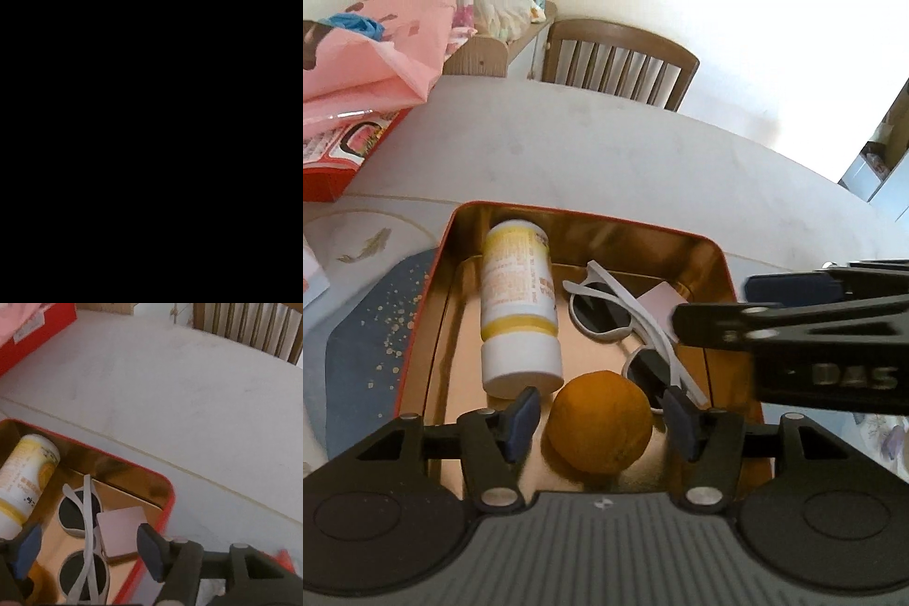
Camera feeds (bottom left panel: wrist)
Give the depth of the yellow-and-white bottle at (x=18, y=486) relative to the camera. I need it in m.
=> About 0.212 m
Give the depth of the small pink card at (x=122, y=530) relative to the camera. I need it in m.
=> About 0.222 m
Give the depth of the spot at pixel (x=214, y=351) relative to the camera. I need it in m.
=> About 0.443 m
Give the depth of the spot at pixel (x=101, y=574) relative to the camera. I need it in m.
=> About 0.200 m
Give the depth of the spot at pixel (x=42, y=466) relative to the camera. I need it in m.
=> About 0.234 m
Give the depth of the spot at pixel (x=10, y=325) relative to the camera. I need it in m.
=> About 0.260 m
